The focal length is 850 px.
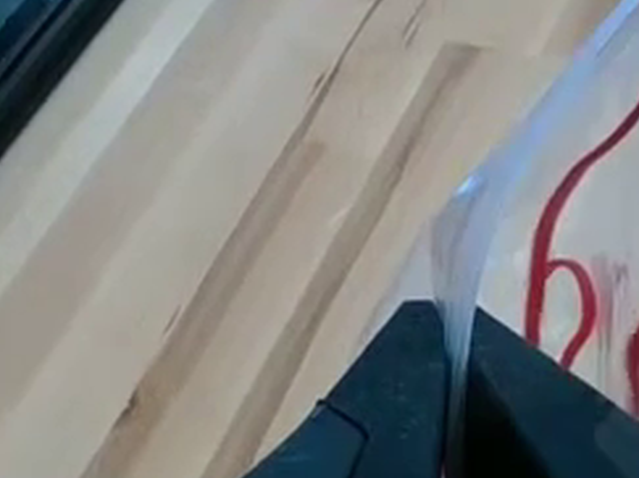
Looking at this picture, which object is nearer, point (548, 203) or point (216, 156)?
point (548, 203)

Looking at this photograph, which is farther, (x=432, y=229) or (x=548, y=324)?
(x=432, y=229)

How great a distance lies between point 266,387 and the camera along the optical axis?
0.322m

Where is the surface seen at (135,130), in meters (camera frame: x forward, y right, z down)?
(0.411, -0.088, -0.053)

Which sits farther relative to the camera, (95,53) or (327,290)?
(95,53)

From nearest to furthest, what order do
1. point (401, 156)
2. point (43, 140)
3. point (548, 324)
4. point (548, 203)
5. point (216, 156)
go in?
point (548, 324), point (548, 203), point (401, 156), point (216, 156), point (43, 140)

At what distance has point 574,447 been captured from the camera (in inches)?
2.69

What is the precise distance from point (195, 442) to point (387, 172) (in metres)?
0.133

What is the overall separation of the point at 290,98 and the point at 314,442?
334 mm

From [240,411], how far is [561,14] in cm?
22.2

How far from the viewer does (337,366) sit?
318mm

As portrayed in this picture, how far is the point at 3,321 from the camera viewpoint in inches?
14.70

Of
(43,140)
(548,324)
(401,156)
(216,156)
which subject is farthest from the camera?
(43,140)

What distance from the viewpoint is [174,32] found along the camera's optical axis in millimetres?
440

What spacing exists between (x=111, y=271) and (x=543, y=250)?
0.596 feet

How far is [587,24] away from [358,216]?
135 mm

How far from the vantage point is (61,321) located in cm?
36.4

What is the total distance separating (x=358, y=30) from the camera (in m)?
0.405

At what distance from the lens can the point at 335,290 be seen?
0.335 meters

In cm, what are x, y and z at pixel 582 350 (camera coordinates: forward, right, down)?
(29.3, 9.1, 3.8)

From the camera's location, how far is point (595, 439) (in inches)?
2.73

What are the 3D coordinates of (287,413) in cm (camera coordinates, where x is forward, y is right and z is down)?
(31.4, -1.1, 6.3)

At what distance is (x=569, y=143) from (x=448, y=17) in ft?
0.310
